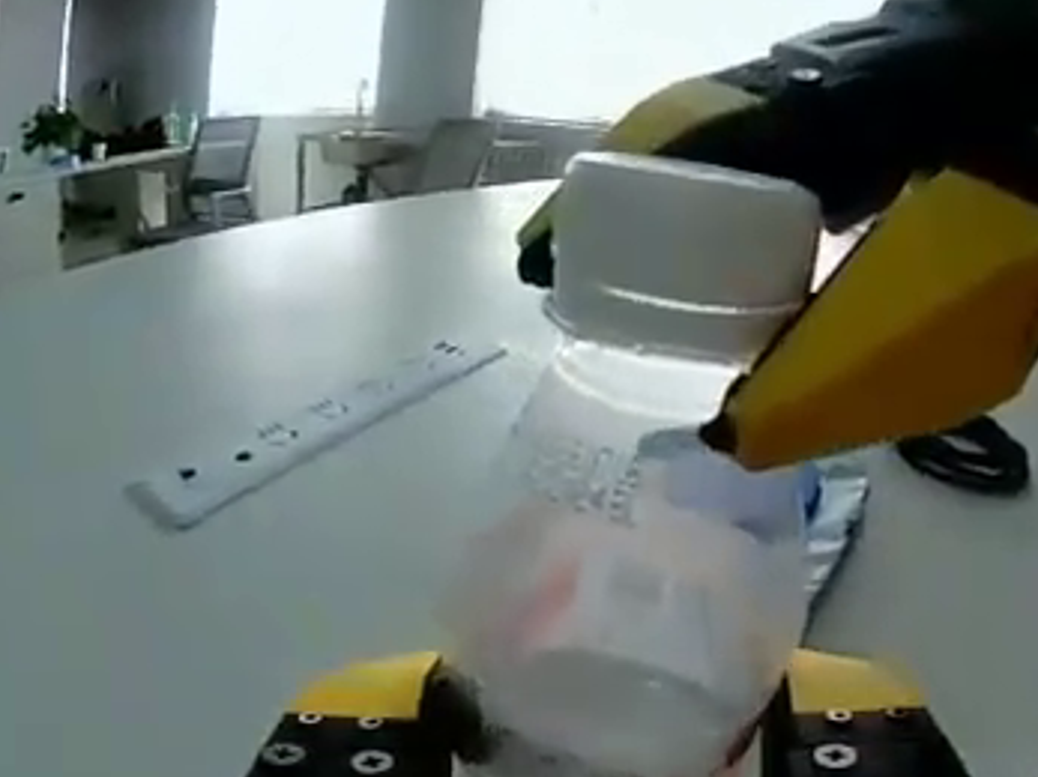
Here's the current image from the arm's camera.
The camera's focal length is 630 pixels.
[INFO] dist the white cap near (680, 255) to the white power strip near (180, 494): 303 mm
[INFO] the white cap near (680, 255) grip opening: 19 mm
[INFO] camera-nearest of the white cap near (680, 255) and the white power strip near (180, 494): the white cap
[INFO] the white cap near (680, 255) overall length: 30 mm
